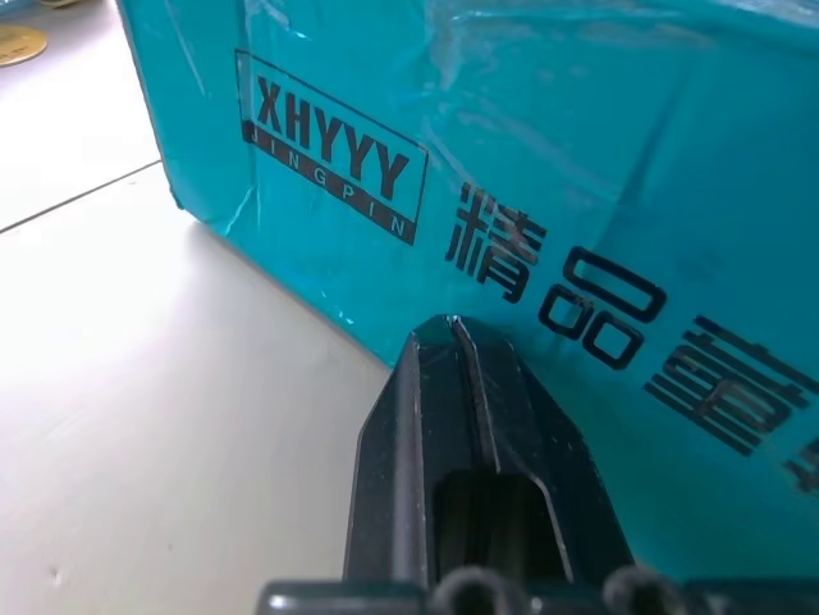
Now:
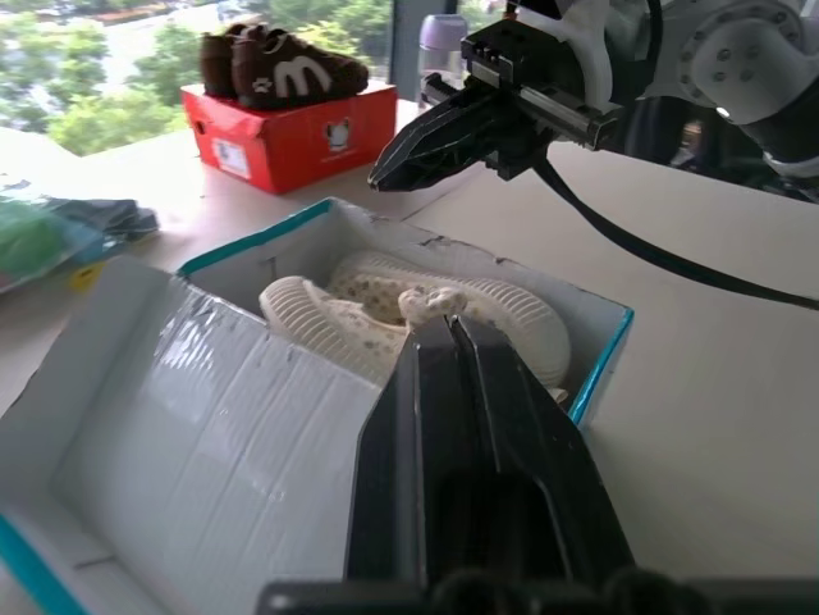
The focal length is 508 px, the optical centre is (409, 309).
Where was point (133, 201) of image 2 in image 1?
out of view
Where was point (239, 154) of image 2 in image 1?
out of view
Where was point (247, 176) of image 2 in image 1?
out of view
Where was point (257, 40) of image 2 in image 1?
out of view
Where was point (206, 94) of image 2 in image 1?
out of view
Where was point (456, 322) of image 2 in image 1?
on the gripper
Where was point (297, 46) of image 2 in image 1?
out of view
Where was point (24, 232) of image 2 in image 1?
out of view
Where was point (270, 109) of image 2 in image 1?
out of view
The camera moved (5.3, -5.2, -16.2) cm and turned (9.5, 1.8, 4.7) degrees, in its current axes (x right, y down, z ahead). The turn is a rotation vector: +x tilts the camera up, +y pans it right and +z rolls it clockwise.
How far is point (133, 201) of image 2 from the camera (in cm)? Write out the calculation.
Same point in image 1: out of view, so can't triangulate
Depth ≈ 47.3 cm
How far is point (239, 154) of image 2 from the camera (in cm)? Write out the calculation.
Same point in image 1: out of view, so can't triangulate
Depth ≈ 56.6 cm
